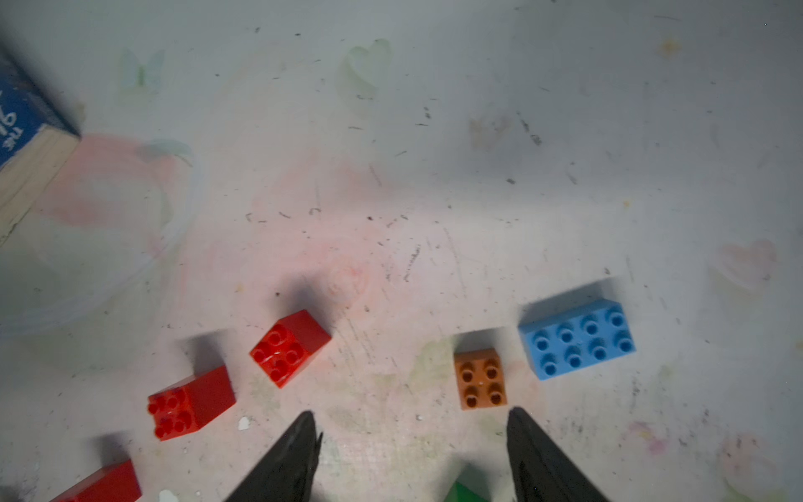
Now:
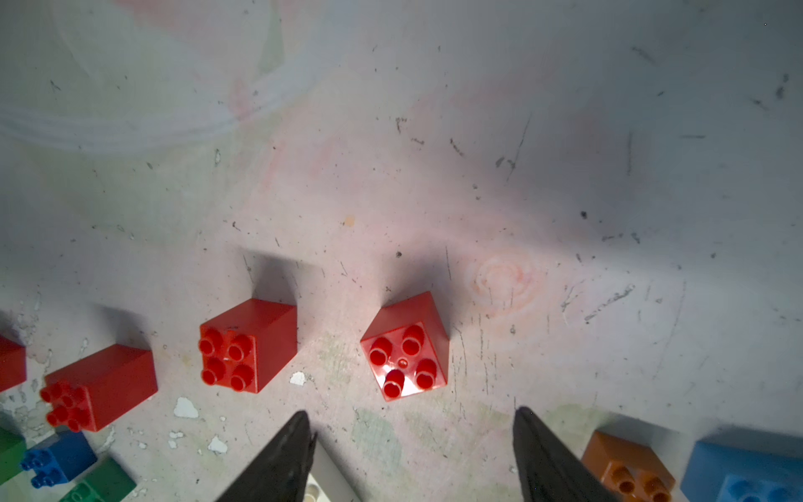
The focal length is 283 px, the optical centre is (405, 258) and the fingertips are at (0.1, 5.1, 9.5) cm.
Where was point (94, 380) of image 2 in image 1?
[80, 494]
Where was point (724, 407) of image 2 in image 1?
[516, 294]
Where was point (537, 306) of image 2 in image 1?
[373, 285]
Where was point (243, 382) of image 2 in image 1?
[184, 424]
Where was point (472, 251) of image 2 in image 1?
[319, 270]
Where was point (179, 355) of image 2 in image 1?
[152, 451]
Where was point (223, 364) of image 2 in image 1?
[170, 419]
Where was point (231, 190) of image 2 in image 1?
[161, 304]
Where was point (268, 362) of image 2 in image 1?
[205, 406]
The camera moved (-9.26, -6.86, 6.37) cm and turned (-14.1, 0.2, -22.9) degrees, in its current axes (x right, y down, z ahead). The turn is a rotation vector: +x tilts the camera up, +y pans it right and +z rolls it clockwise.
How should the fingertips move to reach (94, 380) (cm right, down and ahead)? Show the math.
In image 1: (80, 494)
Lens distortion: small, but non-square pixels can throw off triangulation
Depth by eye ≈ 17.4 cm
Right of the camera ≈ -19.2 cm
Down from the camera ≈ 7.0 cm
From the fingertips = (right, down, depth) - fingertips = (-19.2, 7.0, 17.4) - (0.1, 5.1, 9.5) = (-19.3, 1.9, 7.9) cm
Is that point where the fingertips would close? no
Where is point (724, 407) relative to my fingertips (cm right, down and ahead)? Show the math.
In image 1: (516, 294)
Lens distortion: small
With the camera's turn undone = (516, 294) rotated by (14.1, -0.2, 22.9) degrees = (504, 265)
Disparity in x = 504 - 724 = -220 px
Pixels from centre = 504 - 405 = 99 px
Depth = (focal length * move right - pixels from centre * move ahead) / disparity = (283 * (-9.26) - 99 * 6.37) / (-220) = (-2620.58 - 630.63) / (-220) = -3251.21 / (-220) = 14.8 cm
Right of the camera ≈ 16.8 cm
Down from the camera ≈ 7.3 cm
From the fingertips = (right, down, depth) - fingertips = (16.8, 7.3, 14.8) - (0.1, 5.1, 9.5) = (16.7, 2.2, 5.3) cm
Is that point where the fingertips would close? no
